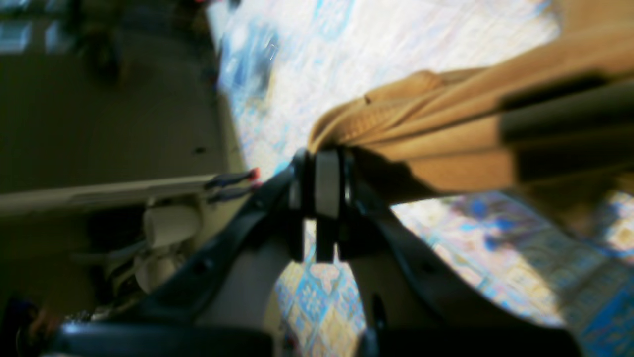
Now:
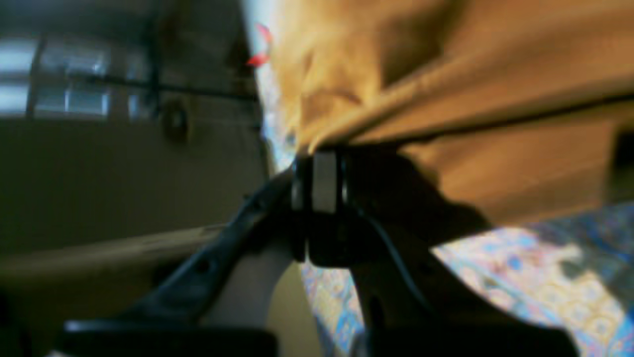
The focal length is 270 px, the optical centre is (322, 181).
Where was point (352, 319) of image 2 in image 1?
[314, 283]
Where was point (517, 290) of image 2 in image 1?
[486, 261]
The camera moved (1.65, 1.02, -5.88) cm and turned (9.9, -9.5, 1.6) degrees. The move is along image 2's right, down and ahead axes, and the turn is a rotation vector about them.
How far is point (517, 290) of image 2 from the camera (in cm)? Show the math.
Match in image 1: (486, 261)
Lens distortion: small
Corrected for the turn = (486, 261) rotated by (-9.9, 9.5, -1.6) degrees = (575, 324)
Parallax in x = 575 − 517 = 58 px
Pixels from centre = 575 − 322 = 253 px
Depth = (focal length × move right − pixels from centre × move ahead) ÷ parallax = (270 × 1.65 − 253 × (-5.88)) ÷ 58 = (445.5 − (-1487.64)) ÷ 58 = 1933.14 ÷ 58 = 33.3 cm
